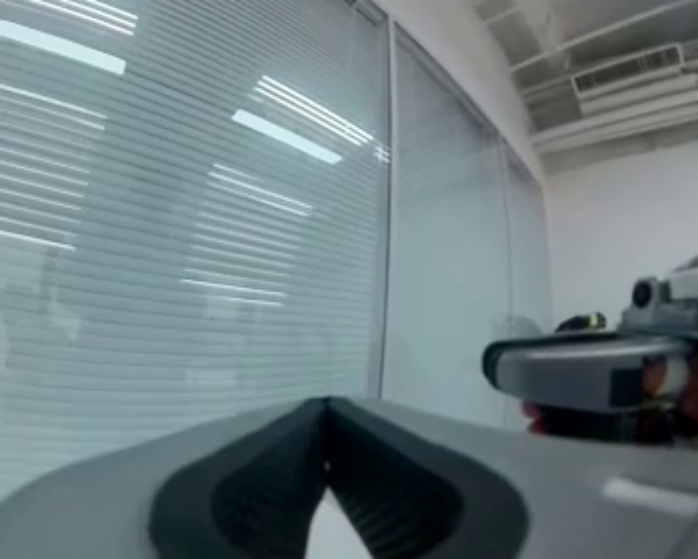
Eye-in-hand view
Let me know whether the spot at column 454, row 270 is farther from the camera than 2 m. Nope
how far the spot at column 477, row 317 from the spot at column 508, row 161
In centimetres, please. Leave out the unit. 146.0
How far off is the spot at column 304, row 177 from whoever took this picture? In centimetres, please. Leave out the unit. 88.6
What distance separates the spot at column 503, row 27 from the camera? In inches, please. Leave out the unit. 98.2
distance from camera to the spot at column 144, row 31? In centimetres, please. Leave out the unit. 53.1
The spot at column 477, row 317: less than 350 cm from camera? Yep
